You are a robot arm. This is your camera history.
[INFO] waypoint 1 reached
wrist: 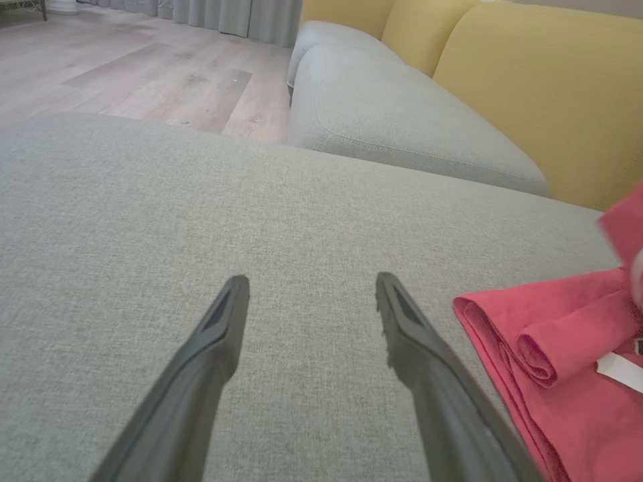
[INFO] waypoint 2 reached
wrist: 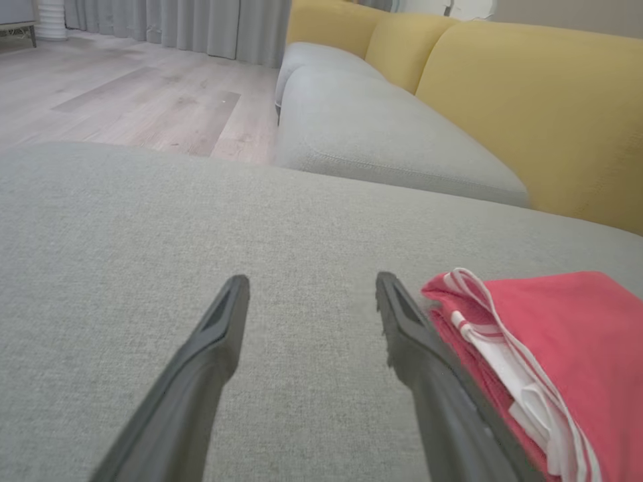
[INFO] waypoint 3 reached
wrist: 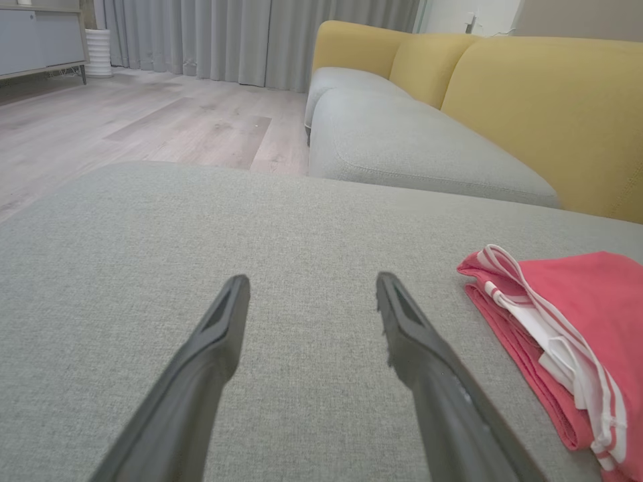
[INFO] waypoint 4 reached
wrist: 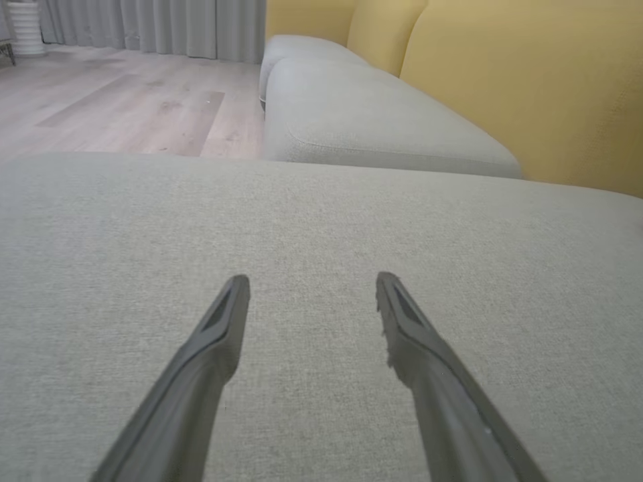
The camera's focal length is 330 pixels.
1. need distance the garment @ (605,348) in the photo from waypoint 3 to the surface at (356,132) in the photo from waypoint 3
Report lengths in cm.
Approx. 75 centimeters
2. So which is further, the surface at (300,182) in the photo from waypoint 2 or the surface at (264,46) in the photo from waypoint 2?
The surface at (264,46) in the photo from waypoint 2
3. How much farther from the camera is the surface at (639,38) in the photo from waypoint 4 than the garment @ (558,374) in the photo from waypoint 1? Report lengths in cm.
40 centimeters
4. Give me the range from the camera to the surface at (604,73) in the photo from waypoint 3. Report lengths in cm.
Approx. 77 centimeters
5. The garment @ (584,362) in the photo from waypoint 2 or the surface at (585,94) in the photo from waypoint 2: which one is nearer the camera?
The garment @ (584,362) in the photo from waypoint 2
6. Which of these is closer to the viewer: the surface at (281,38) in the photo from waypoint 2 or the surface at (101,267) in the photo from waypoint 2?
The surface at (101,267) in the photo from waypoint 2
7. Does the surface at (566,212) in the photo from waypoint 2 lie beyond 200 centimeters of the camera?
No
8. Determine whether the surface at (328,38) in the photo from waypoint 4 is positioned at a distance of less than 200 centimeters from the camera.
No
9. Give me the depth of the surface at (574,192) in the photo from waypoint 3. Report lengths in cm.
Approx. 80 centimeters
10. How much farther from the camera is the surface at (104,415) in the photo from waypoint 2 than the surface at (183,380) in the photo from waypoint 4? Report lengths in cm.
9 centimeters
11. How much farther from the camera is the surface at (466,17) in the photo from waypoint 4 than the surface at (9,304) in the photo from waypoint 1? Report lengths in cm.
93 centimeters
